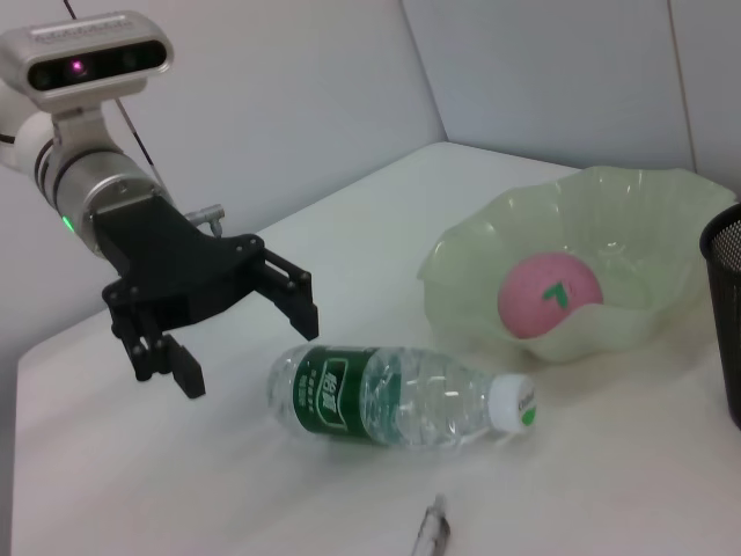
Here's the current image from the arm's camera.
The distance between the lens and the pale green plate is 21.4 inches.
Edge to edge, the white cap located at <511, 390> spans 1.1 inches.
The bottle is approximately 2.3 inches in width.
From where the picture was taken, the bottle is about 16.4 inches away.
